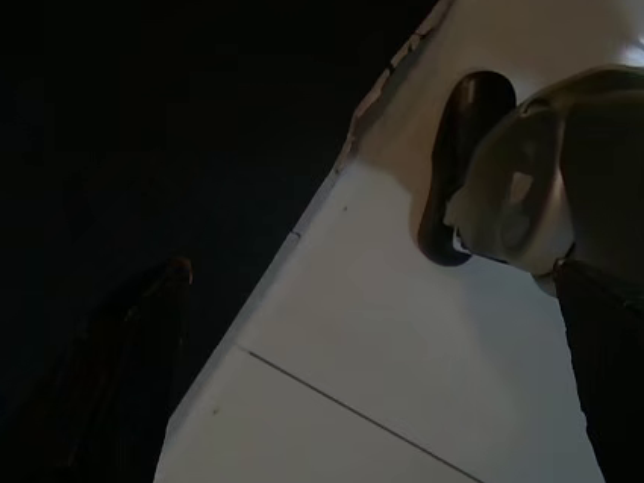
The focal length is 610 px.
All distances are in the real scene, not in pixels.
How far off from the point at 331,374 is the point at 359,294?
0.296 ft

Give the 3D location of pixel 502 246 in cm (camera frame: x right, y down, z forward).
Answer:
(7.9, 0.2, 26.5)

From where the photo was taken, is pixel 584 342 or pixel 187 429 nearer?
pixel 584 342

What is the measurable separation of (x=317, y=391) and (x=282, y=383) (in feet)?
0.12

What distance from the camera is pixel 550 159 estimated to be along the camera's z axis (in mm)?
221

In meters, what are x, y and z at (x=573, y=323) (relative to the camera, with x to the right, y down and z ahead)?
(0.042, 0.014, 0.101)

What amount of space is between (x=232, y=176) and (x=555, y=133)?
0.30 meters

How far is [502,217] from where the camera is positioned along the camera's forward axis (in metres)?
0.26

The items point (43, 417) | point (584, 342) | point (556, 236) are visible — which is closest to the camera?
point (43, 417)

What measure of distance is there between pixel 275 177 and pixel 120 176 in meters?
0.12

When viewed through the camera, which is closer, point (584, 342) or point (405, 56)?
point (584, 342)

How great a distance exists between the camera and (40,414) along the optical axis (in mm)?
69

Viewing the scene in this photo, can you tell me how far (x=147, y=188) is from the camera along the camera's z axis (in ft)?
1.52

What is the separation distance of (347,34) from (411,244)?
0.697 ft

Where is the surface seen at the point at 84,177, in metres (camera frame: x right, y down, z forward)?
(-0.177, -0.048, 0.454)

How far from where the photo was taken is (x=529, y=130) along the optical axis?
0.24 meters

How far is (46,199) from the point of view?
1.492 ft

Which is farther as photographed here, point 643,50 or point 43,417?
point 643,50

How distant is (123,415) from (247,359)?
0.52m

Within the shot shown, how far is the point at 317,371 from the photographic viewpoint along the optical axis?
60.9cm

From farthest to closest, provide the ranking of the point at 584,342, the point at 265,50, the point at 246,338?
1. the point at 246,338
2. the point at 265,50
3. the point at 584,342

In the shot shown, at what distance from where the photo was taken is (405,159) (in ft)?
1.78

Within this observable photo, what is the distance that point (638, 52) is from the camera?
1.791 feet
